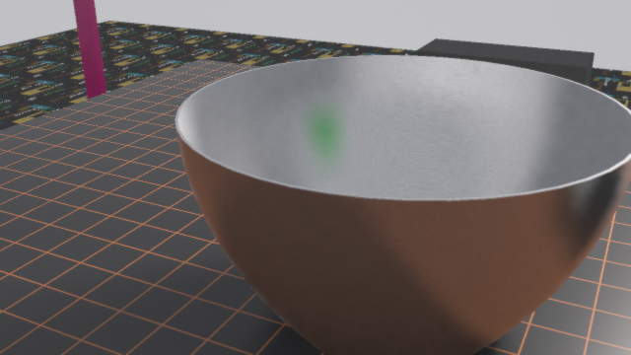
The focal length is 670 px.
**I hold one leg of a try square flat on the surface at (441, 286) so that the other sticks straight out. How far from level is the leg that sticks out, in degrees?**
19 degrees.

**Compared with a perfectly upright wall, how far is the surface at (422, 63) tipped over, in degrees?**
4 degrees.

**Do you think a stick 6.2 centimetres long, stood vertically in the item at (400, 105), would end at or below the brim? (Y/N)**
Y.

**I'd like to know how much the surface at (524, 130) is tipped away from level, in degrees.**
72 degrees.

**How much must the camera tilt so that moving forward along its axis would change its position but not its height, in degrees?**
23 degrees.

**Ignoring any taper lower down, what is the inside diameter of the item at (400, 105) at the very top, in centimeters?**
19.6 centimetres.

